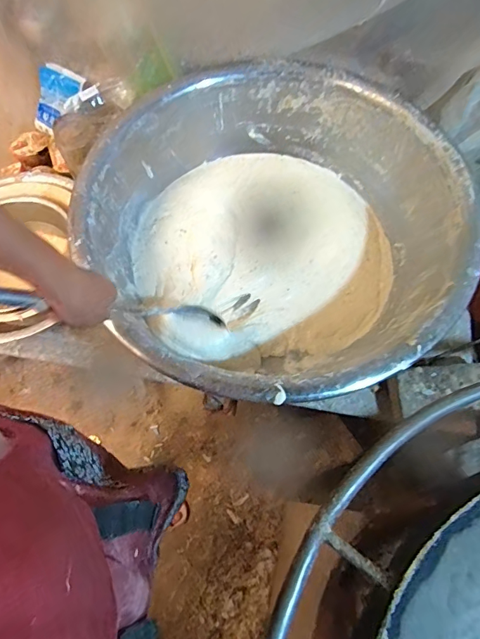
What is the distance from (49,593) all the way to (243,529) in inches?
43.27

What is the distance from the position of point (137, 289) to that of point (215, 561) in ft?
2.785

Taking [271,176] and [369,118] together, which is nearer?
[369,118]

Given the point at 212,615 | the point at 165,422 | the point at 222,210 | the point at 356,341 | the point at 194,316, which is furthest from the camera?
the point at 165,422

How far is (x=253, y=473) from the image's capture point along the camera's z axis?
125.7 cm

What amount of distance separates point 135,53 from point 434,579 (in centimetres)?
90.0

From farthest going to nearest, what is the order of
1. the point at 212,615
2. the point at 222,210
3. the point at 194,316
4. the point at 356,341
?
1. the point at 212,615
2. the point at 222,210
3. the point at 356,341
4. the point at 194,316

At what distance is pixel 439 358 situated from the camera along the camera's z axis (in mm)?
740

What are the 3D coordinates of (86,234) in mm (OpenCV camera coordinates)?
(-229, -126, 617)

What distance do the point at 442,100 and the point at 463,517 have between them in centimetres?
65.3

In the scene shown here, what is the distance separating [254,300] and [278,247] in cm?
10.9

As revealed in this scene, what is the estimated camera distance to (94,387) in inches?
53.20

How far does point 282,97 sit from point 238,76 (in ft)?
0.307

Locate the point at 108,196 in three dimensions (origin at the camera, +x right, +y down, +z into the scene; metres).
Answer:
(-0.221, -0.207, 0.698)

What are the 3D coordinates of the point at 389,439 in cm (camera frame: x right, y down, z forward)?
(17.4, 14.0, 51.5)

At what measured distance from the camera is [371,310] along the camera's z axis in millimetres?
746

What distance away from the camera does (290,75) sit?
0.762m

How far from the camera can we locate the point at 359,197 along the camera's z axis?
0.845 m

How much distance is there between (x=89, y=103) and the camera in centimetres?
84.9

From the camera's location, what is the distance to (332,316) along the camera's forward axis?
0.743 meters

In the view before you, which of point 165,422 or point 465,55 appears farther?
point 165,422

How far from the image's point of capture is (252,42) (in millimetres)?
714

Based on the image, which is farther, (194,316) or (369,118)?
(369,118)
